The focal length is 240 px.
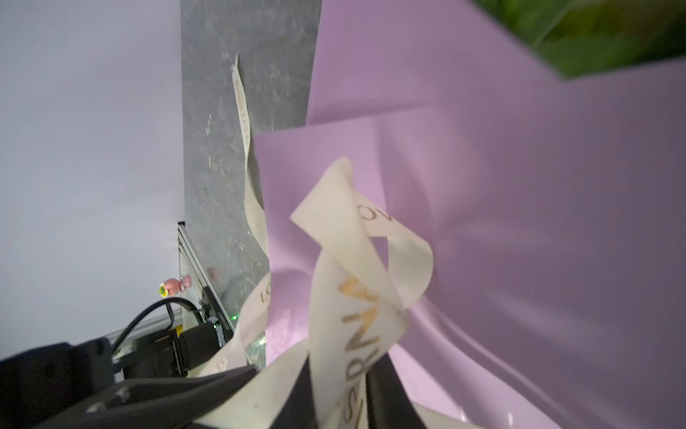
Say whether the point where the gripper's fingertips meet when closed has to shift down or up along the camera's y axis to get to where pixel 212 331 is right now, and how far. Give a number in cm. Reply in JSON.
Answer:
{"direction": "down", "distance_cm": 15.6}

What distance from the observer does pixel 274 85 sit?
0.796 ft

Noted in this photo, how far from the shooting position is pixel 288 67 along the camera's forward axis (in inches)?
8.77

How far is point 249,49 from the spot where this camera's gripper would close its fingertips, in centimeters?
29.8

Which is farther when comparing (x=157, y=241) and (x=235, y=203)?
(x=157, y=241)

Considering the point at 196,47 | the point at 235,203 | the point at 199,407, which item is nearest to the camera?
the point at 199,407

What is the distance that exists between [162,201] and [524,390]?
69.2 cm

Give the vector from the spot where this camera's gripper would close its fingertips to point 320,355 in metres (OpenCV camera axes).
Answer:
(-0.006, -0.011, -0.026)

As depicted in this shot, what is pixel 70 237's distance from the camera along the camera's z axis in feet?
1.606

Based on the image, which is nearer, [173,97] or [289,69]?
[289,69]

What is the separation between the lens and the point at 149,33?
42.6 cm

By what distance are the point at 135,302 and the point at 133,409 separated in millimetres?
750

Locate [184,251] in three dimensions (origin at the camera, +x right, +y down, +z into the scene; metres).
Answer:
(-0.411, 0.106, 0.611)

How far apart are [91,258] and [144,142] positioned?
0.934 ft

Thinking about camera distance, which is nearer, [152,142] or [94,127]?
[94,127]

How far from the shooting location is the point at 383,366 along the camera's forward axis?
7.2 cm

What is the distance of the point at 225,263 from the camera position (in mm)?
411

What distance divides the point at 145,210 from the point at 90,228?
0.095 m

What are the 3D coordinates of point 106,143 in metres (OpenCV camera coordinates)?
(-0.452, -0.111, 0.453)

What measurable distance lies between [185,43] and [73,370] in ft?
1.589

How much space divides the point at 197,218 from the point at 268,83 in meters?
0.371

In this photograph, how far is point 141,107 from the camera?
1.512 feet

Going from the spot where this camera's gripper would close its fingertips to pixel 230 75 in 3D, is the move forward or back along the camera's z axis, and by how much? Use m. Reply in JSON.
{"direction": "forward", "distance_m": 0.216}

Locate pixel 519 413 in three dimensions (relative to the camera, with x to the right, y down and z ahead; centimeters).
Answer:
(6.4, 7.2, 9.0)

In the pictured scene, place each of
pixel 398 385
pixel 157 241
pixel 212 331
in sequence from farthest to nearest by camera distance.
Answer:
pixel 157 241, pixel 212 331, pixel 398 385

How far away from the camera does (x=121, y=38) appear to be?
0.409 m

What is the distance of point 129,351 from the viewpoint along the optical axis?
13.68 inches
